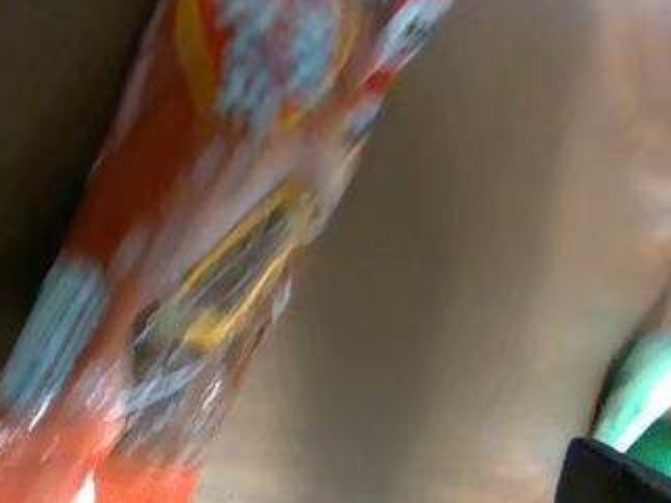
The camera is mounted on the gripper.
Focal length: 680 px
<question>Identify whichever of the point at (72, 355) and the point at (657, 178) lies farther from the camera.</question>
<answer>The point at (657, 178).</answer>
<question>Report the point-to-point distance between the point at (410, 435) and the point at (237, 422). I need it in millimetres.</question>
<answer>98 millimetres.</answer>
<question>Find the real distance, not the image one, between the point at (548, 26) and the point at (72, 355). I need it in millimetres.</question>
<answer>179 millimetres.</answer>
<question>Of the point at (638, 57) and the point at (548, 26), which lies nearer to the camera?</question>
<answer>The point at (548, 26).</answer>
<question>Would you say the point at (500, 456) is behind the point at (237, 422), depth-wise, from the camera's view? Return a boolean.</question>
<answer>True</answer>
